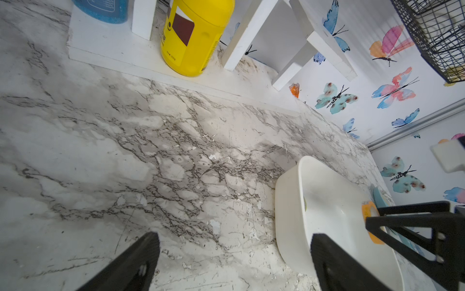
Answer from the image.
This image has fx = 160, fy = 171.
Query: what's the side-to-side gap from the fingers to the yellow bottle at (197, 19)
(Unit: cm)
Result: left 4.4 centimeters
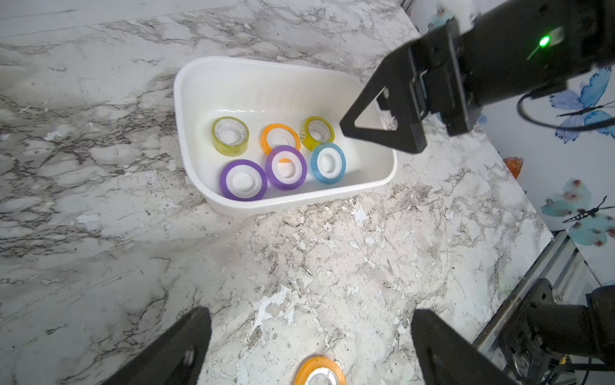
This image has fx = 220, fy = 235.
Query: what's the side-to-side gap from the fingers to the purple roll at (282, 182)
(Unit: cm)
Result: left 3.4 centimeters
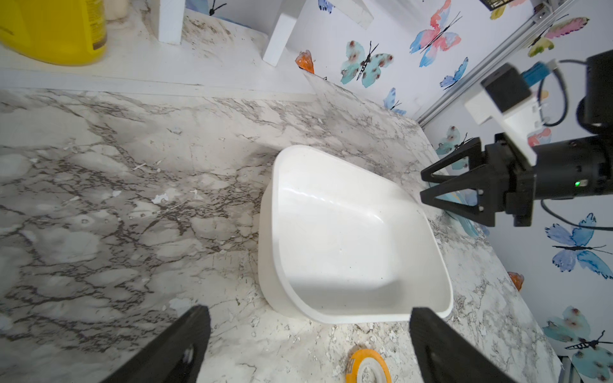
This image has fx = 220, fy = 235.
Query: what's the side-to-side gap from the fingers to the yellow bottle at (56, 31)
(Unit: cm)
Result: left 18.8 centimeters
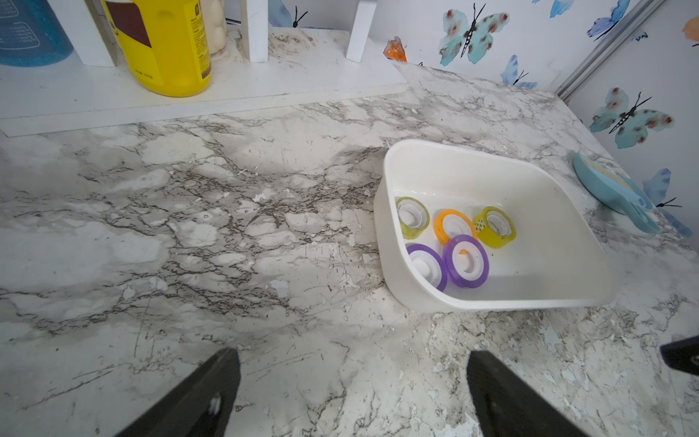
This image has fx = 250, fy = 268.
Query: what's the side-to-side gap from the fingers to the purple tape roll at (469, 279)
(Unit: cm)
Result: right 12.3 centimeters
